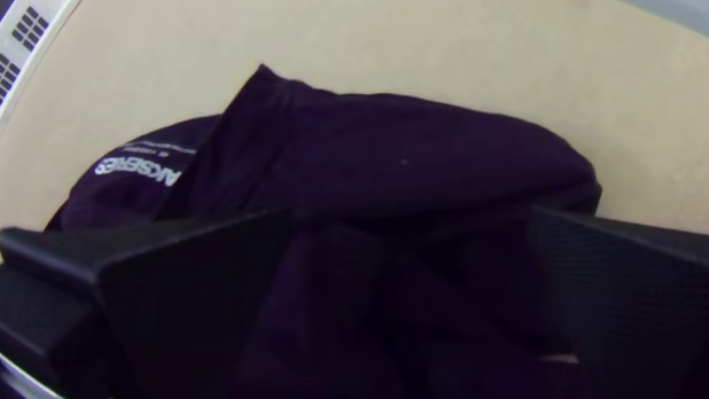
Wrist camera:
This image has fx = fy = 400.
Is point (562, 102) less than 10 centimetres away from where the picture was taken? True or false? false
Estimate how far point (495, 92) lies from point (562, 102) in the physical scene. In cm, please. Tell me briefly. The real-world distance between point (562, 102) and point (495, 92) is approximately 4.2 centimetres.
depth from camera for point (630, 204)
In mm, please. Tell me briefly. From where the picture was taken, point (630, 204) is about 177 millimetres away.
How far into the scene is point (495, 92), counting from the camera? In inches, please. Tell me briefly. Point (495, 92) sits 8.5 inches from the camera.
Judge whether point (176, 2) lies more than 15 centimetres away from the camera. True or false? true
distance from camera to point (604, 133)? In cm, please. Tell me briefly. From where the picture was taken, point (604, 133) is about 19.1 centimetres away.
